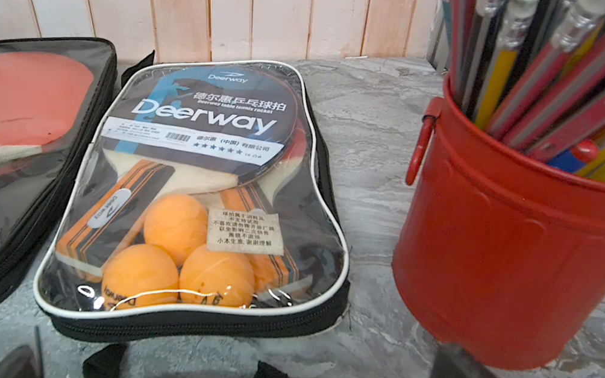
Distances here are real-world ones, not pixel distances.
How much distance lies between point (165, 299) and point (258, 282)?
4.8 cm

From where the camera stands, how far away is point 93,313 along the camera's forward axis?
19.1cm

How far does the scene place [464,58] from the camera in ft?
0.53

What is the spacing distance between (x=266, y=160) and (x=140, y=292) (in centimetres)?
12.4

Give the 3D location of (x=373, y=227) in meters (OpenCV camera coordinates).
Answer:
(0.046, 0.023, 0.291)

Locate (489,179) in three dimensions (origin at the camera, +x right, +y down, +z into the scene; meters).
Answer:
(0.073, -0.005, 0.174)

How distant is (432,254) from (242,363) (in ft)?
0.36

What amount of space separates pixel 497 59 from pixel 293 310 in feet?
0.45

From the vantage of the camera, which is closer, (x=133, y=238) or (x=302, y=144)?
(x=133, y=238)

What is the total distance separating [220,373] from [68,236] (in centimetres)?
11.0

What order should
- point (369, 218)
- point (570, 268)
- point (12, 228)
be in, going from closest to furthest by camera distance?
point (570, 268)
point (12, 228)
point (369, 218)

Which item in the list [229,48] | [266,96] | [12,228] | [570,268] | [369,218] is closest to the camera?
[570,268]

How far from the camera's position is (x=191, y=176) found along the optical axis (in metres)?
0.27

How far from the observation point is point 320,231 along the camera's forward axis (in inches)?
9.75

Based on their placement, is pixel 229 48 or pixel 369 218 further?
pixel 229 48

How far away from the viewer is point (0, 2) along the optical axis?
1.271 feet

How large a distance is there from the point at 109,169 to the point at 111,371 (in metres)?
0.12

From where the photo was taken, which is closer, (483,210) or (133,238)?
(483,210)

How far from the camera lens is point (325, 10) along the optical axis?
0.46 m

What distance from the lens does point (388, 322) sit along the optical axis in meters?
0.24

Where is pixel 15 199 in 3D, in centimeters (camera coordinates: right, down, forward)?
(-18.6, 0.7, 24.1)

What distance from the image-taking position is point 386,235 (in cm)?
28.7

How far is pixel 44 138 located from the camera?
0.937ft
